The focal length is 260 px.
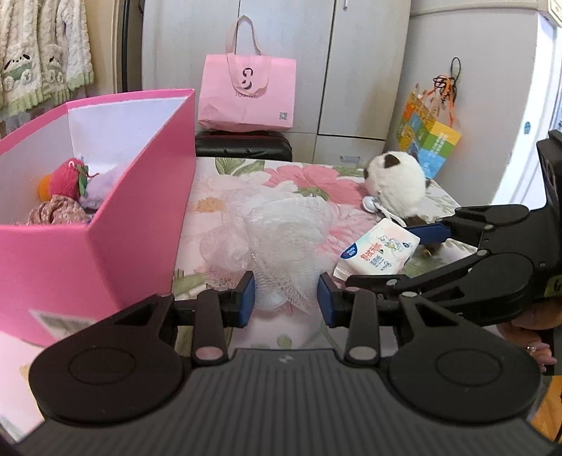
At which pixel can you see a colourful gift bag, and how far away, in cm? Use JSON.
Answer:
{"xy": [427, 135], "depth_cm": 67.2}

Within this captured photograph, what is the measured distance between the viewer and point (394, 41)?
0.839 meters

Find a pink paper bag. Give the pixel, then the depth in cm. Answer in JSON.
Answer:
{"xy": [248, 95], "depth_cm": 78.0}

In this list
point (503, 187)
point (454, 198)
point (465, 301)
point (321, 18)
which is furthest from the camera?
point (321, 18)

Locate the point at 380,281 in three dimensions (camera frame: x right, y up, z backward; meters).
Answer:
(0.063, -0.042, -0.159)

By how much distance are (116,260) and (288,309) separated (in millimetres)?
128

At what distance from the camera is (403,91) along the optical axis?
0.961 metres

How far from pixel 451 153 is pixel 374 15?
0.625m

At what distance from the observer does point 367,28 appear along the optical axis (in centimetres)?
79.7

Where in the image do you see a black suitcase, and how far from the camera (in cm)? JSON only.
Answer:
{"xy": [242, 146], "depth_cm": 80.3}

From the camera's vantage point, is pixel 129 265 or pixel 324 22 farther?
pixel 324 22

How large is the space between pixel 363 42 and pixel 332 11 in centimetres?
17.9

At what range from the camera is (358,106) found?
997 millimetres

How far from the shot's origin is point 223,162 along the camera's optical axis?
14.51 inches

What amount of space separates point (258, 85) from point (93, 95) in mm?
750

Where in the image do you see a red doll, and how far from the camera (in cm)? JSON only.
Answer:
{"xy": [67, 182], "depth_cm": 19.3}

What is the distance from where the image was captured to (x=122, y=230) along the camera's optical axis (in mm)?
93

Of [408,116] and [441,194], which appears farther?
[408,116]

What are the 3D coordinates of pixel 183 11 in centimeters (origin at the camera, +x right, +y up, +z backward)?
(-35.0, 71.8, -65.2)

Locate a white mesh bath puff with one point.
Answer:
(281,242)

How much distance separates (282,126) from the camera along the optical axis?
81.7 cm

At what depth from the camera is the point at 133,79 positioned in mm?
901

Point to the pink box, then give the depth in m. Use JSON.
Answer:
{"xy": [105, 218], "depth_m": 0.078}
